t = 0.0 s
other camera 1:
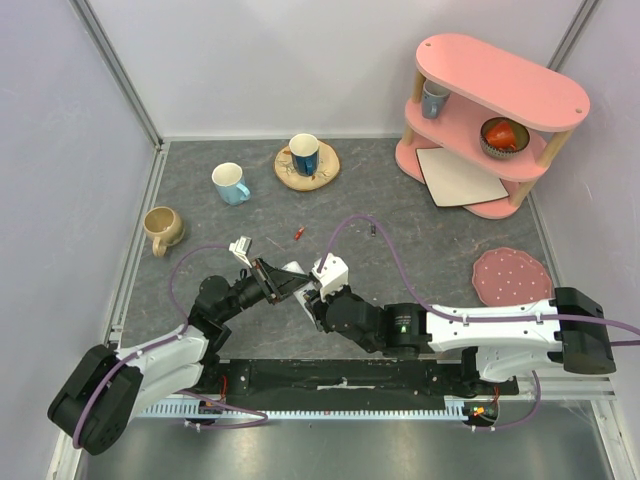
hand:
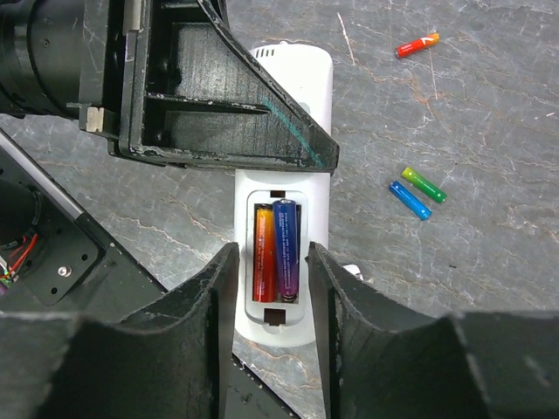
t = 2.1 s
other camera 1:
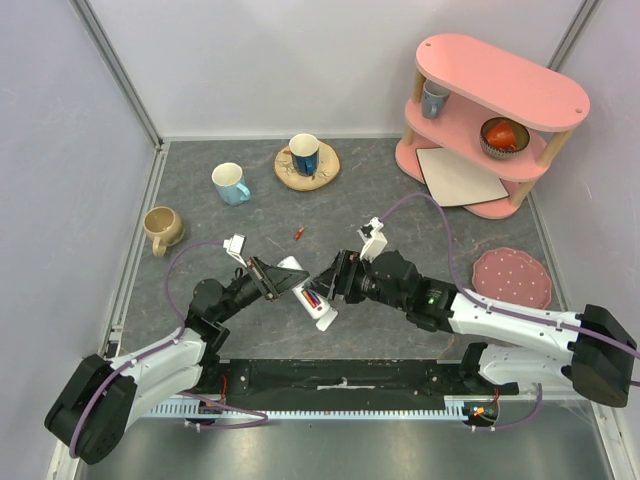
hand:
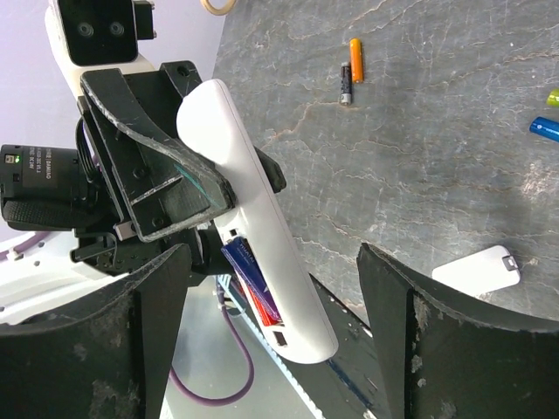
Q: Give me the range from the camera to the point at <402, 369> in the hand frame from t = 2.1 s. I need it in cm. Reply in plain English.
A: It's about 10.0 centimeters away.
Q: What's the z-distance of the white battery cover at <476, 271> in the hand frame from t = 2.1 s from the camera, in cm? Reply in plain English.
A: Estimated at 24.1 centimeters.
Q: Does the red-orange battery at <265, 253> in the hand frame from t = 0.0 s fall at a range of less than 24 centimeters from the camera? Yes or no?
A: yes
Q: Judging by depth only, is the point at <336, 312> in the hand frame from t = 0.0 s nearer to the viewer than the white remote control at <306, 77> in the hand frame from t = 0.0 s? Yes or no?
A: yes
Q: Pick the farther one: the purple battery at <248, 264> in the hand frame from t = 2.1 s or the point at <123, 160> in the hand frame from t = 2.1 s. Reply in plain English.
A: The point at <123, 160> in the hand frame from t = 2.1 s is the more distant one.
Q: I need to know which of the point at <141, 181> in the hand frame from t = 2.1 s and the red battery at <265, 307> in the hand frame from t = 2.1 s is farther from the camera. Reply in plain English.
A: The point at <141, 181> in the hand frame from t = 2.1 s is more distant.
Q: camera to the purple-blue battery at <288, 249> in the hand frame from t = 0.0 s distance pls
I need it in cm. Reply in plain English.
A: 15.0 centimeters or so.
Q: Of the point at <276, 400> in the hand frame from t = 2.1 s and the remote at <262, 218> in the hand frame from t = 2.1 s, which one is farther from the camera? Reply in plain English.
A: Looks like the point at <276, 400> in the hand frame from t = 2.1 s.
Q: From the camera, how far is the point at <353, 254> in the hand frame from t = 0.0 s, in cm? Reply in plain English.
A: 30.4 centimeters, roughly.
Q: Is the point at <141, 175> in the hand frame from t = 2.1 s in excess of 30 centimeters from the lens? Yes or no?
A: no
